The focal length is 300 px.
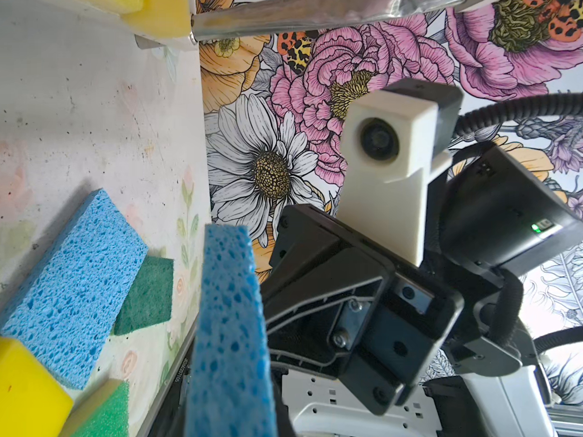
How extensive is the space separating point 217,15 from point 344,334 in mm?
308

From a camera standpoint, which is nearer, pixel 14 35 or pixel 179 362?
pixel 14 35

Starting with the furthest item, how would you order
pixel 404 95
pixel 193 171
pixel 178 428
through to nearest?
1. pixel 193 171
2. pixel 404 95
3. pixel 178 428

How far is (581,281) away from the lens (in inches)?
29.62

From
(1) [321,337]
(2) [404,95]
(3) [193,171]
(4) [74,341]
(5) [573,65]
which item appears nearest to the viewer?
(2) [404,95]

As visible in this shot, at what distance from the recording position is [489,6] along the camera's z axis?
61.1 cm

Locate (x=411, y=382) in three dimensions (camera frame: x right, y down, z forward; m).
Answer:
(0.055, 0.074, 0.167)

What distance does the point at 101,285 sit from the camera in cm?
22.1

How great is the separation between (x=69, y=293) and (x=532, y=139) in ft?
2.632

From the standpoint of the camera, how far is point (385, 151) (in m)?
0.143

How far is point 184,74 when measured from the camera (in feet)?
1.524

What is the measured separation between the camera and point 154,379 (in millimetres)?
363

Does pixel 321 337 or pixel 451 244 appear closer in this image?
pixel 321 337

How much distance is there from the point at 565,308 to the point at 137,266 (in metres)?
0.868

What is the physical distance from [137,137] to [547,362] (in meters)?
0.930

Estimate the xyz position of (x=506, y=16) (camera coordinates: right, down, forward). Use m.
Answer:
(0.386, -0.349, 0.616)

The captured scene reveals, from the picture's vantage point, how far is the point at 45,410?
16.5cm

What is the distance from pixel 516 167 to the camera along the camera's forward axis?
0.204m

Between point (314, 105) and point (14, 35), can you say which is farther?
point (314, 105)

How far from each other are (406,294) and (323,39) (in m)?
0.586

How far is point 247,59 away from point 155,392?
0.584 metres

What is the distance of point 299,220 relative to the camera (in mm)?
188

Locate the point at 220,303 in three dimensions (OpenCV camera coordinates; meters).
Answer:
(-0.018, 0.019, 0.074)
